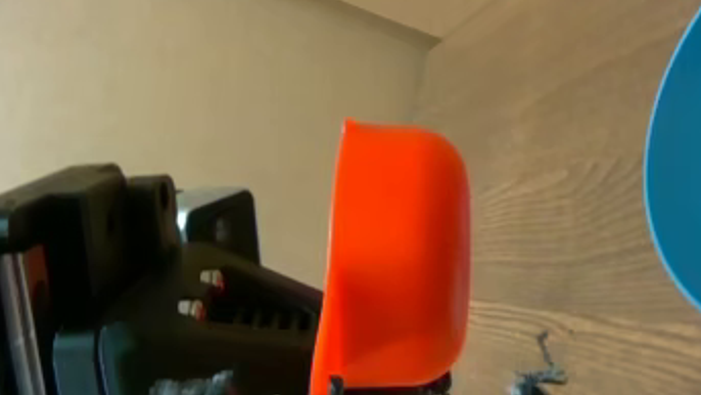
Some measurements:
Can you estimate how far the surface at column 238, row 287 is from the surface at column 616, row 271, in mm?
=> 358
From the surface at column 614, row 148, how far is the surface at column 507, row 379, in mm?
=> 213
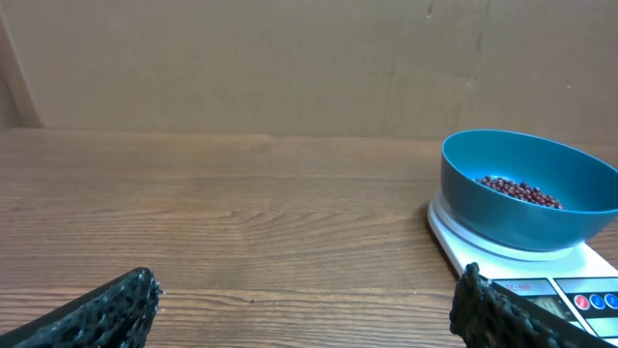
Can you estimate how far the surface at column 370, row 128 is from the surface at column 417, row 149, in mm?
=> 100
From the surface at column 51, row 322, how far is the surface at column 435, row 83, in mm?
=> 623
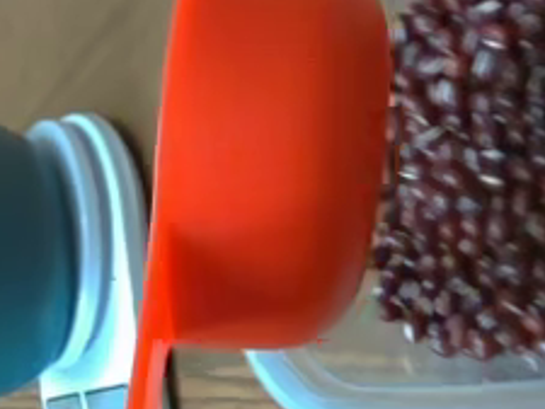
Can you estimate how far the surface at column 529, row 141 is from the surface at column 408, row 284, in mm?
=> 46
From the surface at column 509, row 231, how far is the surface at column 485, row 330, in mm?
=> 24
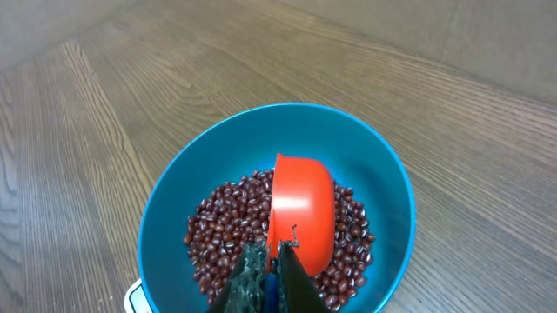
Can you estimate how far the surface at column 124, row 227 is from the surface at column 348, row 268, in mm?
=> 248
From the surface at column 309, row 46, how far is the surface at column 189, row 244, in mm?
=> 361
